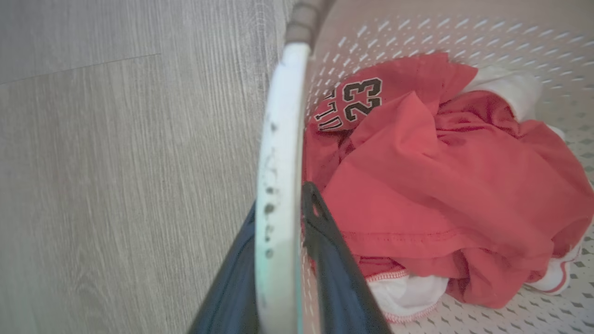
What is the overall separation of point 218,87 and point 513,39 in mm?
261

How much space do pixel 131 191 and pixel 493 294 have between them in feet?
1.100

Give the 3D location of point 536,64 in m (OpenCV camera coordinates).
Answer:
(0.205, -0.080, 0.181)

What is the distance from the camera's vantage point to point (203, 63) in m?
0.232

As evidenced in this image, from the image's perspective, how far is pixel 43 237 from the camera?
221 millimetres

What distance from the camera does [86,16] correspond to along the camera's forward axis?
0.751 feet

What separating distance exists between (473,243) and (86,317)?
37.1 cm

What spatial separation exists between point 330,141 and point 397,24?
96mm

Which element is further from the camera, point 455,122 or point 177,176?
point 177,176

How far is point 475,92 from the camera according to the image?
18.8cm

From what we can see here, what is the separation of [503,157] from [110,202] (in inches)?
13.56

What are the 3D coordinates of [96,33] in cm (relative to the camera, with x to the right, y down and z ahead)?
(-20.9, -13.2, 22.9)

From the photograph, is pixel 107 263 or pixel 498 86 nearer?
pixel 498 86

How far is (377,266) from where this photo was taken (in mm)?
169

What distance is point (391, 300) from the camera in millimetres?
165

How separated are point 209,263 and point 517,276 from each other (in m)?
0.269

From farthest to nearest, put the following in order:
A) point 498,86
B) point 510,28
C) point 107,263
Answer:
point 107,263 > point 498,86 > point 510,28

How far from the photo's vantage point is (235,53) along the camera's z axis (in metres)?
0.234

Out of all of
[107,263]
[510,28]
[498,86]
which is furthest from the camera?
[107,263]

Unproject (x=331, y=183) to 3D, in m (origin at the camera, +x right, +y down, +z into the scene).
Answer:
(0.027, 0.018, 0.170)

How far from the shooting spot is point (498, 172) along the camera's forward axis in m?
0.154

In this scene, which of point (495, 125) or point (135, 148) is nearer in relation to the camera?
point (495, 125)

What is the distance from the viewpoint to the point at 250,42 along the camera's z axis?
0.235 metres
